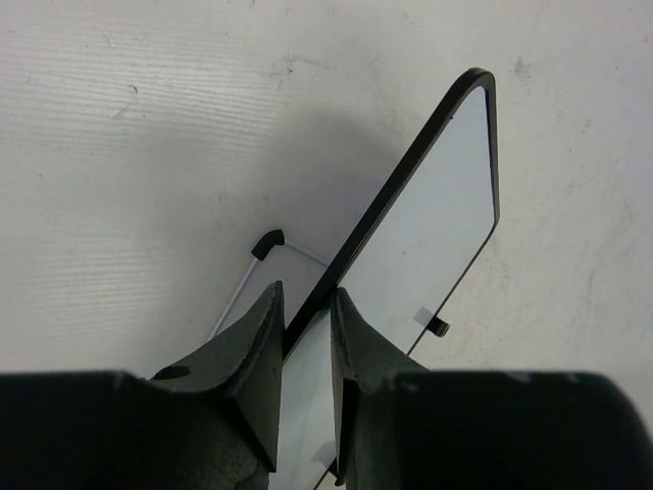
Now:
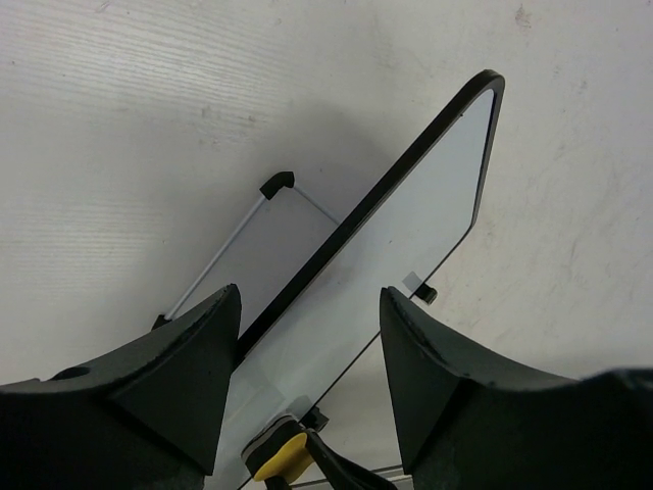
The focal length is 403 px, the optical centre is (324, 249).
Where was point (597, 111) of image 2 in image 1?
[603, 146]
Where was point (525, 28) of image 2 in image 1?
[526, 78]
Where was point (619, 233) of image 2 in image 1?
[636, 259]
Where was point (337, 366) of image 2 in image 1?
hidden
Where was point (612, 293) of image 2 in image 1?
[634, 318]
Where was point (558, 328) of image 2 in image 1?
[582, 357]
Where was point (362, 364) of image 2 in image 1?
hidden
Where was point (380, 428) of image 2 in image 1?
hidden
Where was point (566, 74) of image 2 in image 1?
[570, 115]
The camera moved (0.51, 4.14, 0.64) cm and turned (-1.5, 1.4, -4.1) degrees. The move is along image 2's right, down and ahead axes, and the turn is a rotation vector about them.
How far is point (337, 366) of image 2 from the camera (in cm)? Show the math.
Match in image 1: hidden, so can't triangulate
Depth by eye ~ 29.5 cm
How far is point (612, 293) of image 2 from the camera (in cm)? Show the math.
Match in image 1: (634, 318)
Lens distortion: small
Corrected for the turn = (634, 318) rotated by (1.5, -1.4, 4.1) degrees = (612, 327)
Parallax in y = 327 - 293 = 34 px
Pixels from centre = 327 - 249 = 78 px
Depth = (focal length * move down - pixels from centre * move ahead) / parallax = (403 * 4.14 - 78 * 0.64) / 34 = (1668.42 - 49.92) / 34 = 1618.5 / 34 = 47.6 cm
